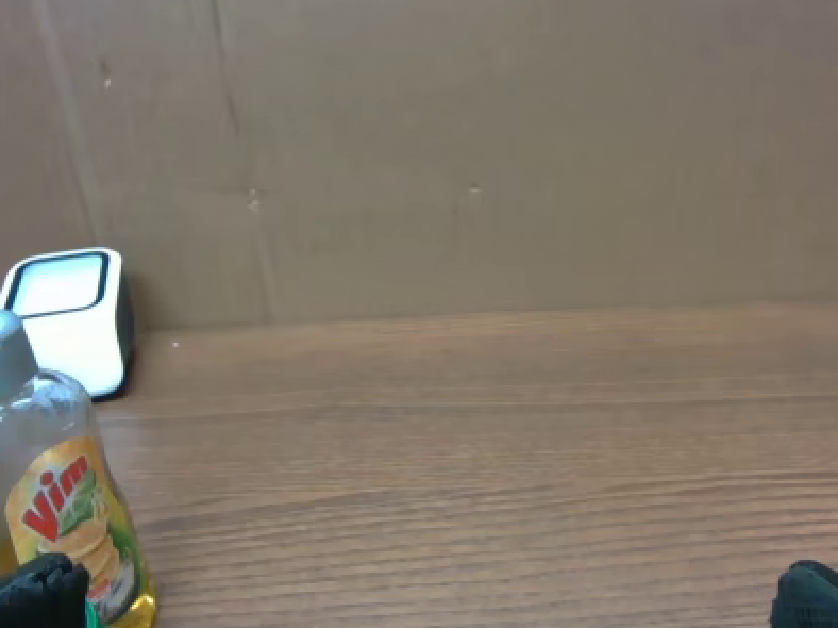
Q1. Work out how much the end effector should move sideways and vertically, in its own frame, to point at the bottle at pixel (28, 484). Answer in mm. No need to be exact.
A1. 160 mm to the left, then 88 mm down.

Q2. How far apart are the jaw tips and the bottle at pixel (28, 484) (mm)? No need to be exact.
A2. About 232 mm.

